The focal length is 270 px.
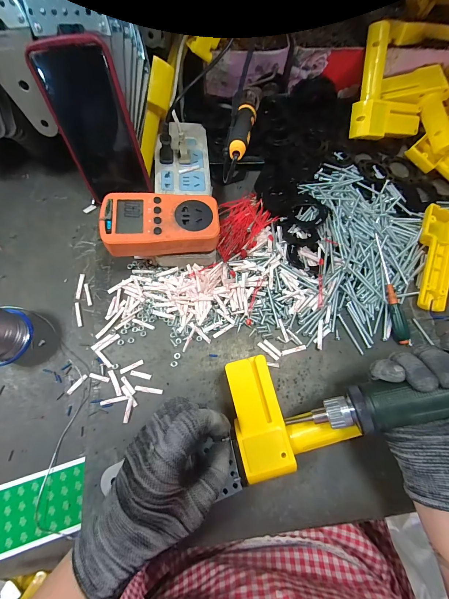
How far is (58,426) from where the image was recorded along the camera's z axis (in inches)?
11.42

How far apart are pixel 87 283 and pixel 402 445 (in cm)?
37.7

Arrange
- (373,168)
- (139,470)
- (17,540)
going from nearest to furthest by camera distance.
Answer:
(139,470)
(17,540)
(373,168)

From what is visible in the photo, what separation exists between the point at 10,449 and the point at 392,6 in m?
0.879

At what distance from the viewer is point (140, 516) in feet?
0.642

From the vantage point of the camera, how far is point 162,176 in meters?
0.364

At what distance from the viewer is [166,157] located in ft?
1.215

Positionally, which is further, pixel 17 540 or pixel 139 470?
pixel 17 540

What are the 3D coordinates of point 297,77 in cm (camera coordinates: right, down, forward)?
(11.6, -35.6, 42.9)

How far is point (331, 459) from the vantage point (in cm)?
29.9

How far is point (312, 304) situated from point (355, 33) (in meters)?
0.498

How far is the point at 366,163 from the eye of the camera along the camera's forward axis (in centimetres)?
42.2

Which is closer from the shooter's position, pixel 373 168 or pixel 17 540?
pixel 17 540

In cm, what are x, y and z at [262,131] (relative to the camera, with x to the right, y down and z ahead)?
(5.7, -25.3, 40.2)

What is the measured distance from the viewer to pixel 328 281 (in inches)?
13.83

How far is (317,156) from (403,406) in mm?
352

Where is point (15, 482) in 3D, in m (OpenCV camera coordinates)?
(-0.210, 0.184, 0.269)

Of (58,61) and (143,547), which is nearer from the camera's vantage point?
(143,547)

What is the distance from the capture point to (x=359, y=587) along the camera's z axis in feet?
0.823

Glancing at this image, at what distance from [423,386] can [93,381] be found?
32.1 centimetres

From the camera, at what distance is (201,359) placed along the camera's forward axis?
32.1cm

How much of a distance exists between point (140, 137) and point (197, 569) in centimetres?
50.2

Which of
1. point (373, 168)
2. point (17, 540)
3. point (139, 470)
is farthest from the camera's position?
point (373, 168)
